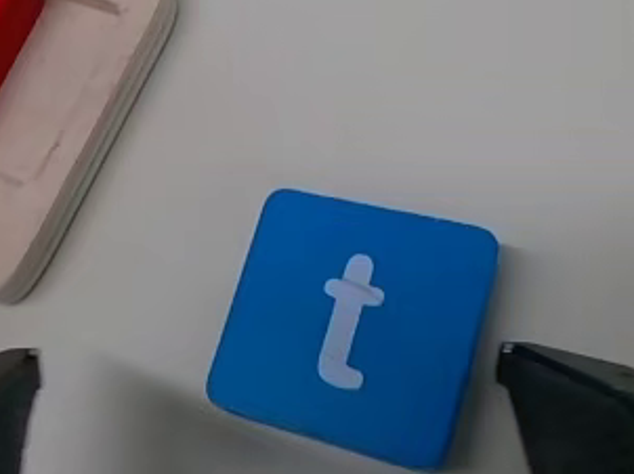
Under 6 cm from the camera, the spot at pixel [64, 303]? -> no
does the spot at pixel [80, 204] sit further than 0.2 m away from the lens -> no
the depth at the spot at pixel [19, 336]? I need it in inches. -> 5.1 in
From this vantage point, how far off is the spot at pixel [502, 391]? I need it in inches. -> 4.5 in
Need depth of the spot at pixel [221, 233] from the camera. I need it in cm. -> 12.9 cm
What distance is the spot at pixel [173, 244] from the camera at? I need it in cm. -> 13.0 cm
